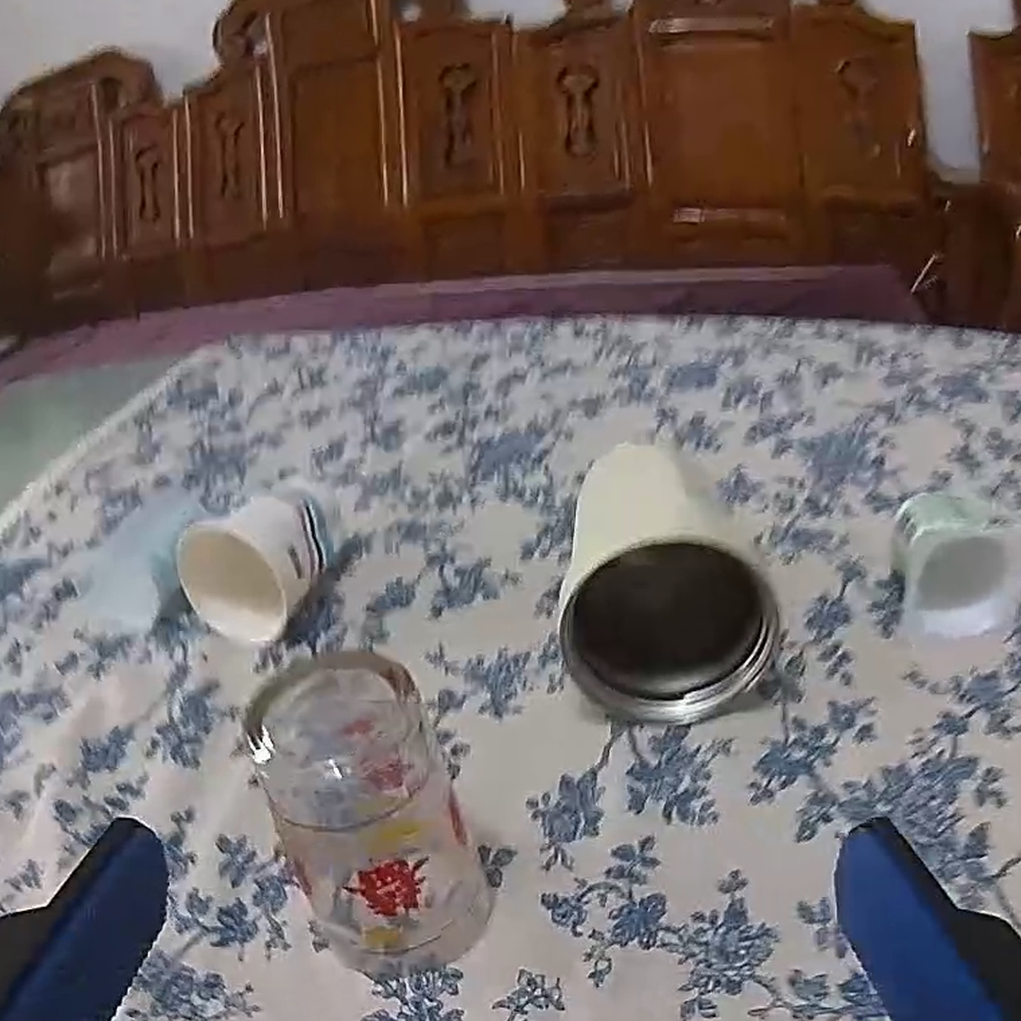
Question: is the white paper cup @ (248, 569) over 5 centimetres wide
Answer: yes

